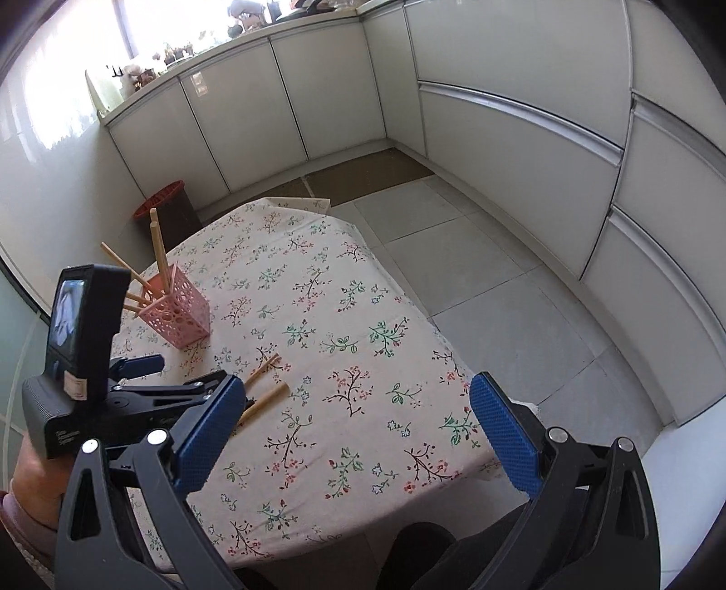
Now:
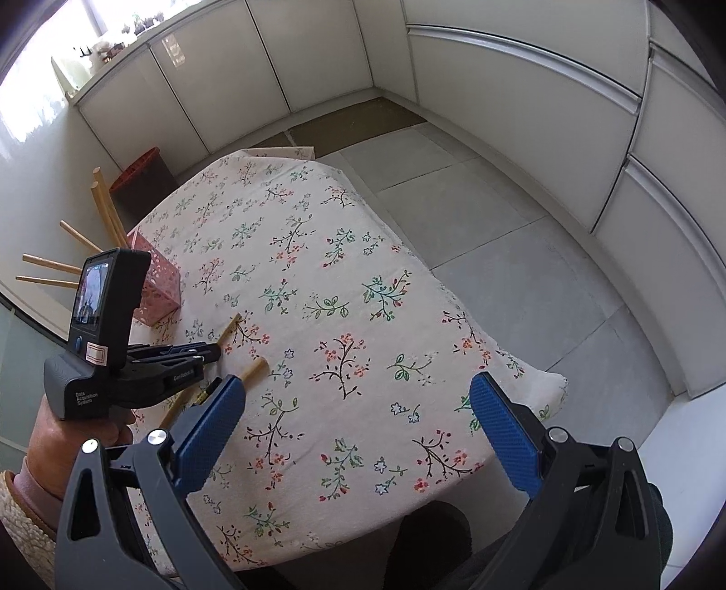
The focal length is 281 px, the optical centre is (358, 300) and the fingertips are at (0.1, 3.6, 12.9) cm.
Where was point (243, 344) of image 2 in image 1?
[268, 370]
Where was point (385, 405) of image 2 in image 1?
[383, 422]
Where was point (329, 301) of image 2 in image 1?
[342, 340]
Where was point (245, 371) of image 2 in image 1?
[269, 392]
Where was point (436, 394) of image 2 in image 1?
[424, 415]
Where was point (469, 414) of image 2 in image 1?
[451, 431]
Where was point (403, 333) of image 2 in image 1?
[400, 367]
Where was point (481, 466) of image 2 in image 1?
[460, 474]
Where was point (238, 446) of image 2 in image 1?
[258, 453]
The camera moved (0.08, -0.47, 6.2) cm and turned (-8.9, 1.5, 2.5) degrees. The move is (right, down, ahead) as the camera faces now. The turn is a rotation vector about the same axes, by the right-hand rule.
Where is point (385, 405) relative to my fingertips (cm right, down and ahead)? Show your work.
Same point in image 1: (383, 422)
Lens distortion: too large to triangulate
Depth ≈ 20.5 cm
Right of the camera ≈ 2.1 cm
Down from the camera ≈ 8.1 cm
Offset = (right, down, depth) - fingertips = (2.1, 8.1, 20.5) - (0.1, 3.6, 12.9) = (2.0, 4.5, 7.6) cm
Between the fingers? no
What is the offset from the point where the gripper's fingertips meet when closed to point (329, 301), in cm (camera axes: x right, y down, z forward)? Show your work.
Same point in image 1: (342, 340)
Lens distortion: small
With the camera's turn undone = (342, 340) rotated by (8.9, -1.5, -2.5) degrees = (336, 297)
Disparity in x = 336 - 329 = 7 px, too small to triangulate
Depth ≈ 26.2 cm
Right of the camera = (x - centre x) × depth / focal length = (329 - 358) × 26.2 / 281 = -2.7 cm
Down from the camera = (y - centre y) × depth / focal length = (301 - 300) × 26.2 / 281 = 0.1 cm
Offset = (right, down, depth) - fingertips = (-2.7, 0.1, 26.2) - (0.1, 3.6, 12.9) = (-2.8, -3.5, 13.3) cm
Between the fingers? no
